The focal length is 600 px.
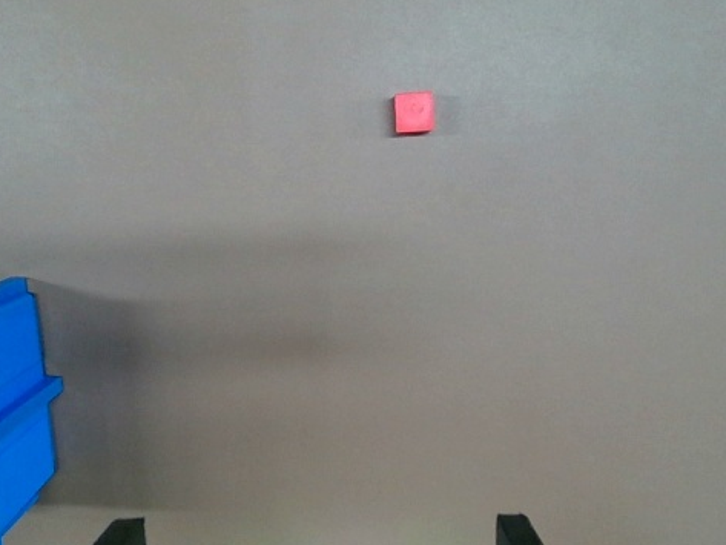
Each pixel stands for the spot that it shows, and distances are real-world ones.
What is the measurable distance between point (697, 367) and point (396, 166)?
389 mm

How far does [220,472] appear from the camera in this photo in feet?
2.259

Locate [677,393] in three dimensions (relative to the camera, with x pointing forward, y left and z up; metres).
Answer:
(0.639, -0.344, -0.133)

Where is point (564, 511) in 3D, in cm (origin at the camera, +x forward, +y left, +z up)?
(67.9, -23.6, -28.1)

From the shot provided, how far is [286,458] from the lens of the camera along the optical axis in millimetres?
680

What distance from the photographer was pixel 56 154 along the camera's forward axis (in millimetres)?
613

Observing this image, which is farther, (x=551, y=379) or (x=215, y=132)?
(x=551, y=379)

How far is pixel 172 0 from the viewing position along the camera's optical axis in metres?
0.575

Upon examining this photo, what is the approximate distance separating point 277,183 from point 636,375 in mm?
434

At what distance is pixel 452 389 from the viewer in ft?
2.134

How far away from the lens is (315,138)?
0.598 meters

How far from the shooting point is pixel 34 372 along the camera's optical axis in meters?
0.644

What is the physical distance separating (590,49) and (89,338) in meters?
0.597

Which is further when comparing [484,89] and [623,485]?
[623,485]

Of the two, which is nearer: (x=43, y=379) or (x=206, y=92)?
(x=206, y=92)

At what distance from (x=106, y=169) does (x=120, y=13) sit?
0.491 feet

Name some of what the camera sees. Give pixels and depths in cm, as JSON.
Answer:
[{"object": "red cube", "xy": [415, 112], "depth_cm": 56.7}]

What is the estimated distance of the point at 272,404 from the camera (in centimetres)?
66.5
